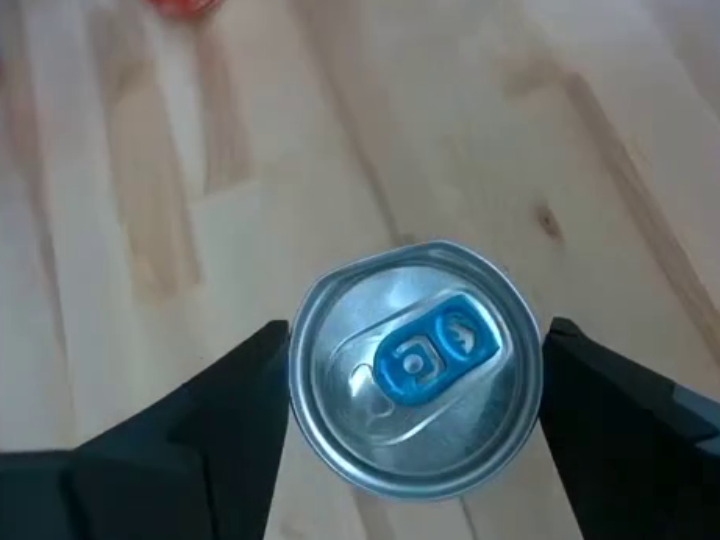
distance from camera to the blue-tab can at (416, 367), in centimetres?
9.7 centimetres
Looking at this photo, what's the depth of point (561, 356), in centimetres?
9.8 centimetres
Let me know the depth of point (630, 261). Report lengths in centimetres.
22.0 centimetres
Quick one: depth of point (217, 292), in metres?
0.259 metres
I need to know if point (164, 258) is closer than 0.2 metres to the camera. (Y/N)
N
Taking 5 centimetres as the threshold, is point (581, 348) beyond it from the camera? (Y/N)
Y
